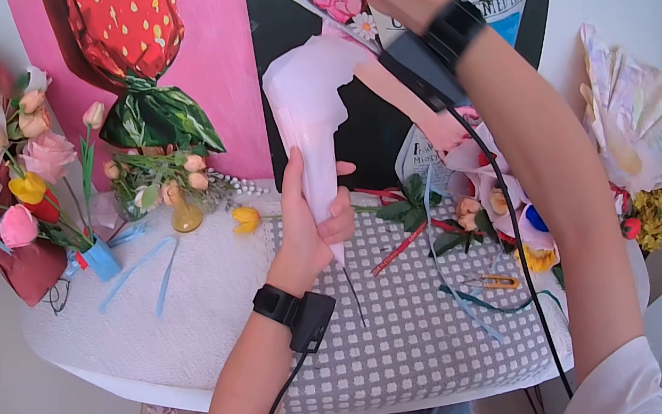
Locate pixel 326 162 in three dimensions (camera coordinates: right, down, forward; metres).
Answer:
(-0.005, -0.052, 0.385)

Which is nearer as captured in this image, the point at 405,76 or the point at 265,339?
the point at 405,76

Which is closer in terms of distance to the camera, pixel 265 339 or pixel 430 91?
pixel 430 91

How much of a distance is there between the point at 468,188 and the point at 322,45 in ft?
1.237

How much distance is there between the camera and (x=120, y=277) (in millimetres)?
459

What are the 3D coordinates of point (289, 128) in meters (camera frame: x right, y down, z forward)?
(-0.046, -0.090, 0.367)

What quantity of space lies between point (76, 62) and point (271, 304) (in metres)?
0.502

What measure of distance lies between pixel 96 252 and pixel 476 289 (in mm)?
593

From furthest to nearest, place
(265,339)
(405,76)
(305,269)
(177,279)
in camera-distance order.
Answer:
1. (177,279)
2. (305,269)
3. (265,339)
4. (405,76)

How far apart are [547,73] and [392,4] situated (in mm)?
383

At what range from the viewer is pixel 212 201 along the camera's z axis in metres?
0.529

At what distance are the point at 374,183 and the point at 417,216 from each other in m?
0.093

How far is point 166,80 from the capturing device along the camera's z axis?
0.449 metres

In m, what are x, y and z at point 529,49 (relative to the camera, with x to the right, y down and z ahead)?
(0.324, -0.252, 0.410)

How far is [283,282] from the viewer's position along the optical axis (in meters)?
0.364

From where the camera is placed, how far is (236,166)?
592 millimetres

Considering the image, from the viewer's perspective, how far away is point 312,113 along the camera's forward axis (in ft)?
1.192

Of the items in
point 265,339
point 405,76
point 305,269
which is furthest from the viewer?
point 305,269

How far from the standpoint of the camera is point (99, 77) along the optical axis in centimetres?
41.5

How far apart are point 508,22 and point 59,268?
87.0 cm

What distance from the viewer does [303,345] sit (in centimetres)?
33.3

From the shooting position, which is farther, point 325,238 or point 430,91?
point 325,238

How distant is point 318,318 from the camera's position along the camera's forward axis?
33.8 centimetres
